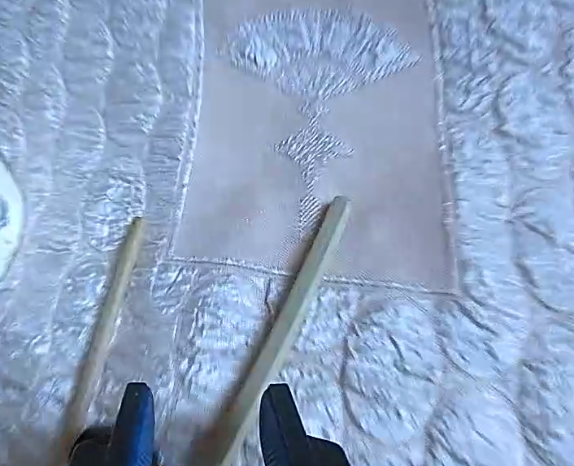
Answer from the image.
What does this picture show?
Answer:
It shows two light wooden sticks and a pair of dark gripper fingers over a pale, quilted cloth with an embroidered panel.
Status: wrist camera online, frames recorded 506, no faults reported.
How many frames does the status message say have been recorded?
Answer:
506 frames
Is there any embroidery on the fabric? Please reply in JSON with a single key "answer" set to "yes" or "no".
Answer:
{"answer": "yes"}
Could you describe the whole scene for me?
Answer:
A pale, shiny quilted cloth fills the view, with a smooth panel bearing an embroidered fan-like design. Two light wooden sticks extend up from the lower part of the picture, near two dark gripper fingers. Part of a white rounded object shows at the left edge.
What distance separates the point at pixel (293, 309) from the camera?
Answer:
Depth: 15.8 centimeters.
